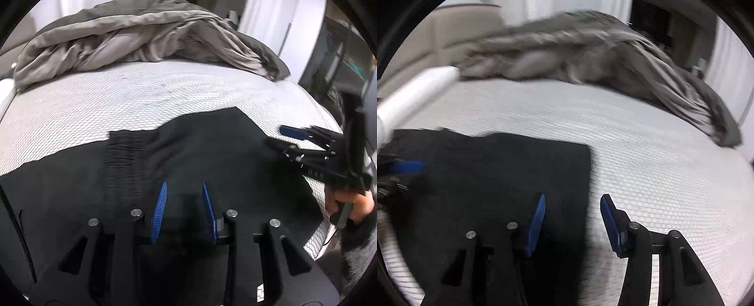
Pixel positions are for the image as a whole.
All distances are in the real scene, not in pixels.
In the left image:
A straight line from the spot at [119, 241] to the spot at [234, 235] would be 6 cm long.
Seen from the camera, the spot at [119, 241] lies at a depth of 6 cm.
The spot at [217, 217] lies at roughly 8 cm from the camera.
The spot at [142, 222] sits 7 cm from the camera.
The spot at [234, 235] has a depth from the camera of 6 cm.
Judging by eye, the spot at [150, 231] is 7 cm from the camera.
The distance from the camera to the spot at [271, 228] is 6 cm.
